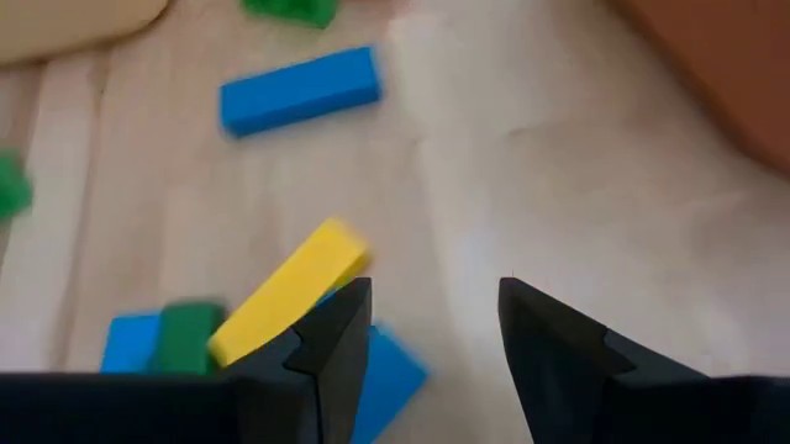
Longest visible extent of the blue block at pixel [325, 85]?
Options: 58 mm | 88 mm
88 mm
In the real world, how wide is the blue block at pixel [325, 85]?
Options: 18 mm | 10 mm | 32 mm | 6 mm
32 mm
Say how far the blue block at pixel [325, 85] is from the green block at pixel [190, 321].
Options: 135 mm | 192 mm
135 mm
The blue block at pixel [325, 85] or the yellow block at pixel [327, 260], which one's closer?
Options: the yellow block | the blue block
the yellow block
